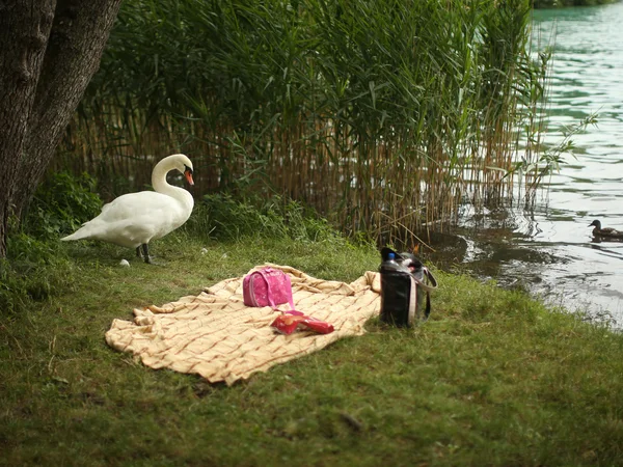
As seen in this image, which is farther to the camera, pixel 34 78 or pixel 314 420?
pixel 34 78

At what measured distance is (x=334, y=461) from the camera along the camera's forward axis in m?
3.36

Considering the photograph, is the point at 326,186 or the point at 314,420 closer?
the point at 314,420

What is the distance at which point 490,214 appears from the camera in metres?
9.05

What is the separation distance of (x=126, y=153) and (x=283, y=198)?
85.5 inches

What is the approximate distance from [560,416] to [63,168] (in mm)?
6287

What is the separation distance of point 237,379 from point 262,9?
4454 millimetres

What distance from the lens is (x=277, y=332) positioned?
478 cm

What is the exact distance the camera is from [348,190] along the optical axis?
7.66 m

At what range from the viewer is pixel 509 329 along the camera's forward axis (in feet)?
16.2

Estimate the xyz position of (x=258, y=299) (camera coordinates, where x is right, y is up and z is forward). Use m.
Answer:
(-0.36, -0.45, 5.32)

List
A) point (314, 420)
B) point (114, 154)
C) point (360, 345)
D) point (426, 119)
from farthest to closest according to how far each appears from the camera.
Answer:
point (114, 154), point (426, 119), point (360, 345), point (314, 420)

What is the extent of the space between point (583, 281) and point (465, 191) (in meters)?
1.86

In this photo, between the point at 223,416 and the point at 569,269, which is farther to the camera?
the point at 569,269

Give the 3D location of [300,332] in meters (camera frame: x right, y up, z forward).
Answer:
(-0.07, -0.60, 4.77)

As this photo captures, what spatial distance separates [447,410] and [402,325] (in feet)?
3.65

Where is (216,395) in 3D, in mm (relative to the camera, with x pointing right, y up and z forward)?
(-481, -823, 3977)

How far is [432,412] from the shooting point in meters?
3.76

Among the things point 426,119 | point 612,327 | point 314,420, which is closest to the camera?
point 314,420

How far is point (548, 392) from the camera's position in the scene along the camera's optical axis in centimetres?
401

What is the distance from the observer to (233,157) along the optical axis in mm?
7618

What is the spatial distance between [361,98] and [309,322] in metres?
3.10

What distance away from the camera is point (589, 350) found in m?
4.62
